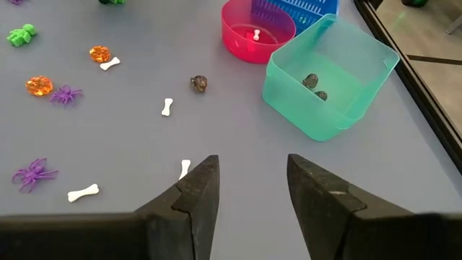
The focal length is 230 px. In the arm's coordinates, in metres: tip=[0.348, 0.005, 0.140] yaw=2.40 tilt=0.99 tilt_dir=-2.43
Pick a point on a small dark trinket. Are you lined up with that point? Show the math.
Small dark trinket: pixel (199, 79)
Going straight down, the gripper lands at: (214, 233)
Error right in the picture ≈ -0.030 m
Error up in the picture ≈ 0.183 m
Picture right, in the arm's axes = (cos(yaw), sin(yaw)) = (cos(2.40), sin(2.40)) = (-0.737, 0.675)
Picture up, in the arm's axes = (-sin(yaw), cos(yaw)) = (-0.675, -0.737)
Move = error right × picture right + error up × picture up = -0.030 × (-0.737, 0.675) + 0.183 × (-0.675, -0.737) = (-0.101, -0.155) m
Goal = tip + move = (0.348, 0.005) + (-0.101, -0.155) = (0.247, -0.150) m
Length of the move = √((-0.101)² + (-0.155)²) = 0.185 m
Lined up (within 0.02 m)? 0.185 ≥ 0.02, so no
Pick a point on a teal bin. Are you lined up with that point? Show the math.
Teal bin: pixel (334, 51)
Going straight down, the gripper lands at: (214, 233)
Error right in the picture ≈ 0.189 m
Error up in the picture ≈ 0.290 m
Picture right, in the arm's axes = (cos(yaw), sin(yaw)) = (cos(2.40), sin(2.40)) = (-0.737, 0.675)
Picture up, in the arm's axes = (-sin(yaw), cos(yaw)) = (-0.675, -0.737)
Move = error right × picture right + error up × picture up = 0.189 × (-0.737, 0.675) + 0.290 × (-0.675, -0.737) = (-0.335, -0.086) m
Goal = tip + move = (0.348, 0.005) + (-0.335, -0.086) = (0.013, -0.081) m
Length of the move = √((-0.335)² + (-0.086)²) = 0.346 m
Lined up (within 0.02 m)? 0.346 ≥ 0.02, so no
